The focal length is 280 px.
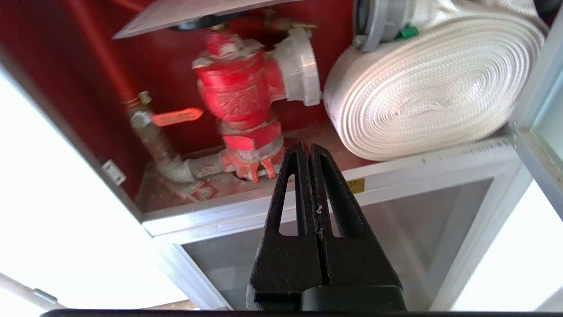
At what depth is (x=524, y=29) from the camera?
35.9 cm

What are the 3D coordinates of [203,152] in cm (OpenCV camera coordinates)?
(-15.7, -1.5, 55.6)

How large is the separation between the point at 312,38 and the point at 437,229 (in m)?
0.437

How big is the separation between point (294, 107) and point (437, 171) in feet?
0.871

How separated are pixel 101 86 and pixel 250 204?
29.2 cm

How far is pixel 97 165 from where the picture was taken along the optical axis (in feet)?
1.237

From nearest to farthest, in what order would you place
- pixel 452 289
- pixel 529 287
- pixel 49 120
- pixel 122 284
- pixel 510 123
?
pixel 49 120 < pixel 510 123 < pixel 529 287 < pixel 452 289 < pixel 122 284

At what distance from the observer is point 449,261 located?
0.680 metres

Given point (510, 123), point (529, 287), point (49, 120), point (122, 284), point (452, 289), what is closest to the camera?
point (49, 120)

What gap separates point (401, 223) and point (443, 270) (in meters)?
0.287

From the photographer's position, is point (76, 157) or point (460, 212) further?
point (460, 212)

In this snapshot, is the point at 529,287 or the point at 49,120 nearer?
the point at 49,120

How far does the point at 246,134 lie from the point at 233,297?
43.3 centimetres

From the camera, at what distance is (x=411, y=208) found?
0.513 metres

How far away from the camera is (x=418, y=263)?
2.180ft

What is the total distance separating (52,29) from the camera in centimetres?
36.3

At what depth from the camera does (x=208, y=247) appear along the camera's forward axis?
517 millimetres

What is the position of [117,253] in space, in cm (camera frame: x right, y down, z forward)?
(-50.4, 28.1, 85.7)

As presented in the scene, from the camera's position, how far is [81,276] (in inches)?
36.19

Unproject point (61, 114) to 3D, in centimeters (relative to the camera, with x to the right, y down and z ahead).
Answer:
(-26.2, -5.3, 33.4)

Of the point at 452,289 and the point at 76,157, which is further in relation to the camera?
the point at 452,289

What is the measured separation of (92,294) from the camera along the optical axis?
3.301ft

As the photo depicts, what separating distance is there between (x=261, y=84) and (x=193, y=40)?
0.150 meters
